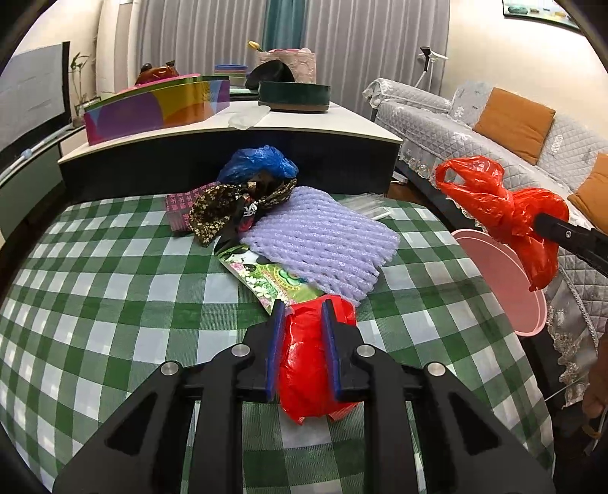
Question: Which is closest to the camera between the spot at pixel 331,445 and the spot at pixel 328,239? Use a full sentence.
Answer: Weighing the spot at pixel 331,445 against the spot at pixel 328,239 for camera distance, the nearer is the spot at pixel 331,445.

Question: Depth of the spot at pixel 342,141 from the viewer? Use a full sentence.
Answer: The spot at pixel 342,141 sits 28.6 cm from the camera.

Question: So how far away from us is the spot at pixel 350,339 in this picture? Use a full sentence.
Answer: Relative to the camera, the spot at pixel 350,339 sits at a depth of 8.7 cm.

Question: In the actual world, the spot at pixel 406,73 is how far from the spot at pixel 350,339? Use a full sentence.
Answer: The segment joining the spot at pixel 406,73 and the spot at pixel 350,339 has a length of 248.3 cm.

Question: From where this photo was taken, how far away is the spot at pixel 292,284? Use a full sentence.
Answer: The distance between the camera and the spot at pixel 292,284 comes out to 18.8 cm.

